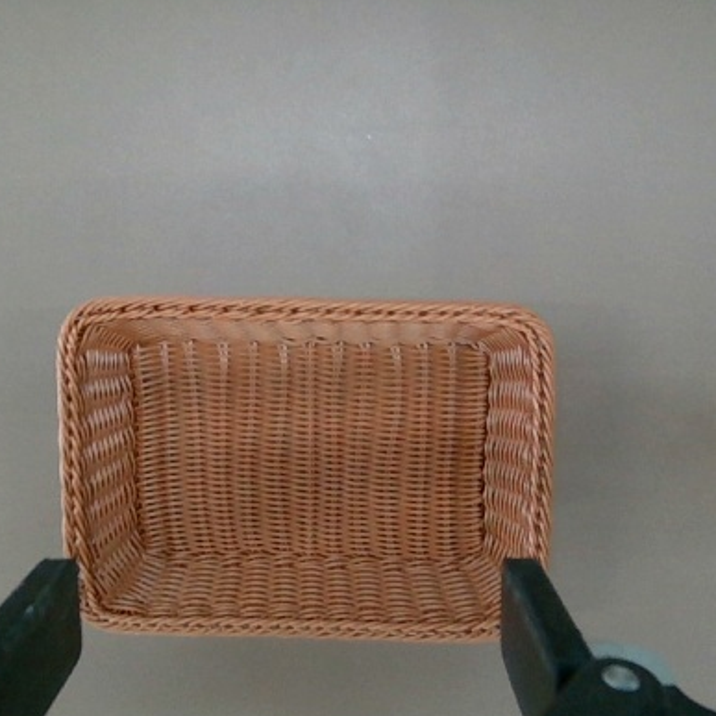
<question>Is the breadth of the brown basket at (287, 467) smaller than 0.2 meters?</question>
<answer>No.</answer>
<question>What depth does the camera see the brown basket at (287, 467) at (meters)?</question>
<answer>Approximately 0.557 meters.</answer>
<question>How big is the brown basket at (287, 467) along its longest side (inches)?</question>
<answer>Approximately 13.5 inches.</answer>
